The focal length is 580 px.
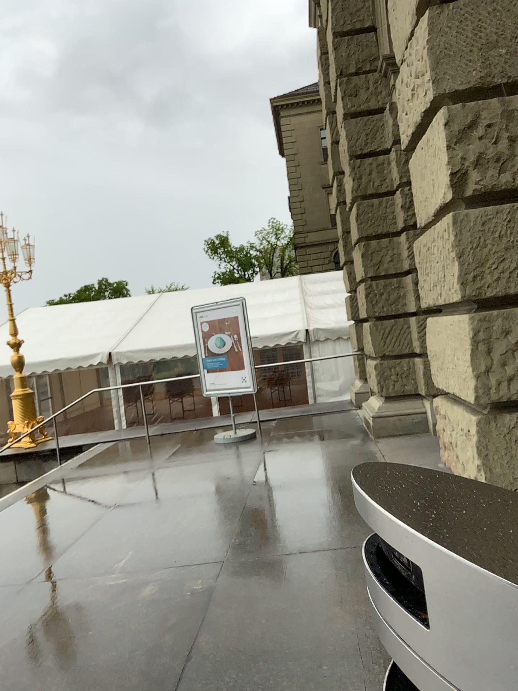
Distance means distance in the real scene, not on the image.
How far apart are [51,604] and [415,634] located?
11.6 ft

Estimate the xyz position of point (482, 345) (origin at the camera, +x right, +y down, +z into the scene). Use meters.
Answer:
(1.06, 0.01, 2.74)

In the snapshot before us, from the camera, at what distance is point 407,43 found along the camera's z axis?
3.28 meters

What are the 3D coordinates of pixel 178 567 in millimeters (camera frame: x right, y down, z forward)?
(-547, 1489, 3850)

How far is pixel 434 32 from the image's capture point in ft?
9.33

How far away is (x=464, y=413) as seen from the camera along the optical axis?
9.46 ft

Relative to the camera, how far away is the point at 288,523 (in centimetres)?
435

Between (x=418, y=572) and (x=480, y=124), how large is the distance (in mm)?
2586

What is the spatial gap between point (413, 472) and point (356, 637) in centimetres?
219

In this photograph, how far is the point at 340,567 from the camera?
3502mm

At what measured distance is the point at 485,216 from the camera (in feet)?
9.08

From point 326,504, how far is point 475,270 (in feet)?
8.25

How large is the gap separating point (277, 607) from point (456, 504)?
2.66 meters

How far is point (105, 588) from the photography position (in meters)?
3.66

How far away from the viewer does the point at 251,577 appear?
11.5ft

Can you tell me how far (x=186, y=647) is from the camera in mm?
2826

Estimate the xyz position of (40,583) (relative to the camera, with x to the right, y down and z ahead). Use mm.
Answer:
(-1510, 1647, 3971)
